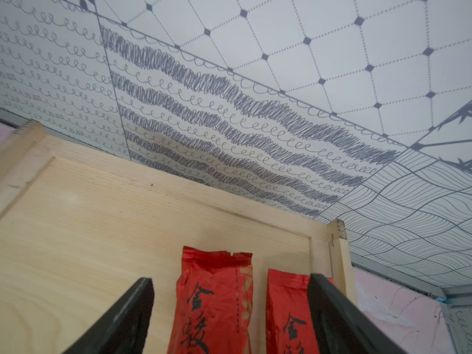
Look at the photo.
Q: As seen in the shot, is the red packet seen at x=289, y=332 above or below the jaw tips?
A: Below.
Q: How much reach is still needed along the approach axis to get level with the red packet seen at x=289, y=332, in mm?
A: About 12 mm.
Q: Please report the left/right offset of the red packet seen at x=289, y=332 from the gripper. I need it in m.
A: 0.040 m right.
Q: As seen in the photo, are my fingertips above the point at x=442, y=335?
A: Yes.
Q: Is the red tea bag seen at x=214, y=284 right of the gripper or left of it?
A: Left.
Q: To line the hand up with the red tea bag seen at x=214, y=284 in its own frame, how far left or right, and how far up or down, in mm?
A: 10 mm left, 33 mm down.
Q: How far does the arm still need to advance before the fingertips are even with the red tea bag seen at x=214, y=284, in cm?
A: About 2.5 cm.
